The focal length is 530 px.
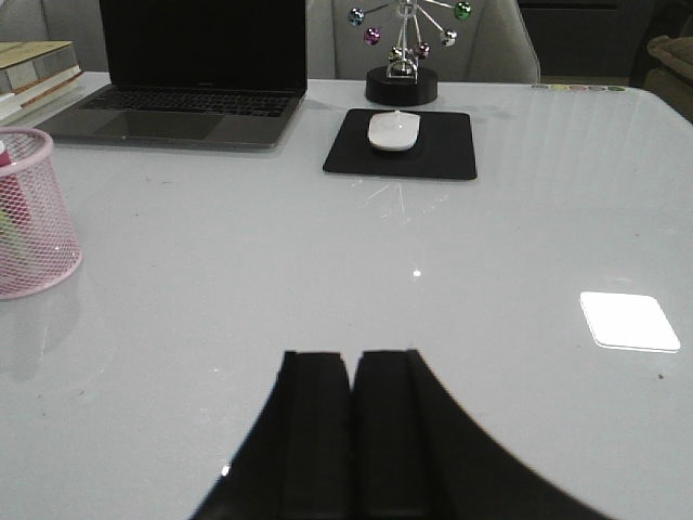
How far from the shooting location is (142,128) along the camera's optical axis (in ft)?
2.145

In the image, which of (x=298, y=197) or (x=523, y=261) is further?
(x=298, y=197)

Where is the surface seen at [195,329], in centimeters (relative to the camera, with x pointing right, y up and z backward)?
(-10.0, -5.6, -36.1)

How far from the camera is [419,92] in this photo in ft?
2.463

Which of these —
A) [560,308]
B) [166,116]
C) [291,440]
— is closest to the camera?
[291,440]

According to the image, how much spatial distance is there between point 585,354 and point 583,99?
548 millimetres

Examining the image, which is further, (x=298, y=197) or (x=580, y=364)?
(x=298, y=197)

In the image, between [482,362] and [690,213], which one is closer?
[482,362]

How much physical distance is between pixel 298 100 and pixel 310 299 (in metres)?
0.435

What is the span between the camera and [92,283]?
0.406m

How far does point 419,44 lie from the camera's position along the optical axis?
2.486 ft

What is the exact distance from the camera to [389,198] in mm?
519

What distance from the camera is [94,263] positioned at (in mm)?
427

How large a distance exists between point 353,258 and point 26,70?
0.563 m

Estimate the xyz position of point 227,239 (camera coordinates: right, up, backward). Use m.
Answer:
(-0.099, 0.006, -0.458)

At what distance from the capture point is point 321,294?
1.293ft

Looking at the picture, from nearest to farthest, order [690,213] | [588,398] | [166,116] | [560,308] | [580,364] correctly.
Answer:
[588,398]
[580,364]
[560,308]
[690,213]
[166,116]

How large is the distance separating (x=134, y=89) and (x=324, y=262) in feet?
1.707

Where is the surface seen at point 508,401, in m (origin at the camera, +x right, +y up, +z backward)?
(0.096, -0.089, -0.310)

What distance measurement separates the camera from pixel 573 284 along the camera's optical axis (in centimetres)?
40.3

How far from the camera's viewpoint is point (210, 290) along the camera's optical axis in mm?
397

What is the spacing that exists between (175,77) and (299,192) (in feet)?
1.281

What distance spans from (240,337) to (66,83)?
629 millimetres
